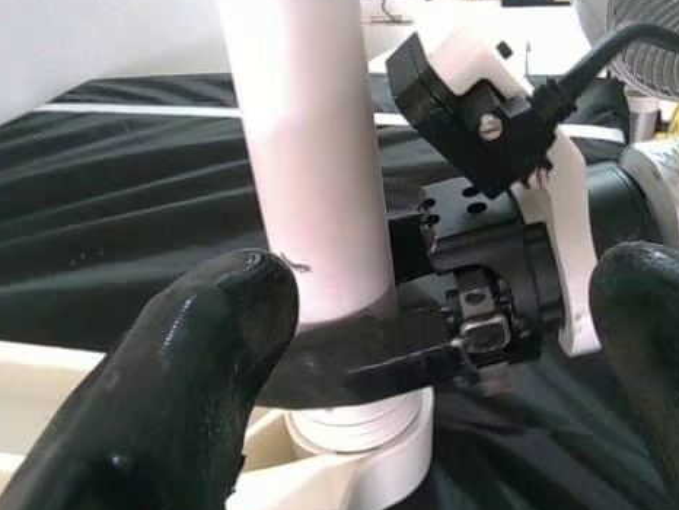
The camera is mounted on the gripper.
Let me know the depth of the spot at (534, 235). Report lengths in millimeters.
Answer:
167 mm
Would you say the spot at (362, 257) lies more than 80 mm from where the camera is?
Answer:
yep
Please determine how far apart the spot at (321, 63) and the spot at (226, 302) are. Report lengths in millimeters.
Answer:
93 mm
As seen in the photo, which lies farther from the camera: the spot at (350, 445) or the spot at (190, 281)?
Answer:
the spot at (350, 445)
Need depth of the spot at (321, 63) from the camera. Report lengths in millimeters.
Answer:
154 mm
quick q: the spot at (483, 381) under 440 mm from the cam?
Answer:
yep
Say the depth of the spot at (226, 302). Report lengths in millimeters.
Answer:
81 mm
